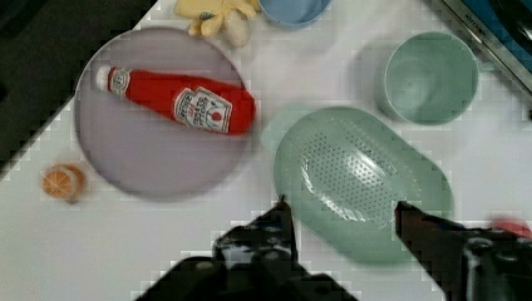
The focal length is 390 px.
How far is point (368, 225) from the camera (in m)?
0.550
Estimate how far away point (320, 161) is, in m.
0.555
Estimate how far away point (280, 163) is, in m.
0.550
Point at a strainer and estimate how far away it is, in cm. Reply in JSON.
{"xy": [349, 169], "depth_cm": 55.2}
